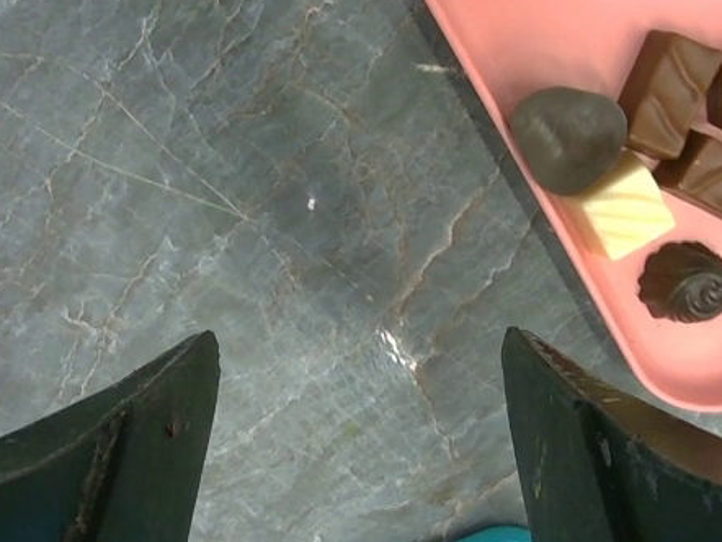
the spot at pixel [133, 297] range from camera - 22.9 centimeters.
spatial distance the spot at pixel [211, 13] to the spot at pixel [133, 297] - 10.1 centimeters.
the spot at pixel [211, 13] depth from viewpoint - 19.9 centimeters.
farther one between the spot at pixel [688, 413] and the spot at pixel [639, 190] - The spot at pixel [688, 413].
the spot at pixel [360, 304] depth value - 22.7 centimeters.
3D distance between the spot at pixel [639, 190] and the spot at pixel [688, 413] - 9.7 centimeters.
the spot at pixel [348, 33] camera distance - 20.0 centimeters.
distance from camera to the spot at pixel [657, 288] - 21.2 centimeters.
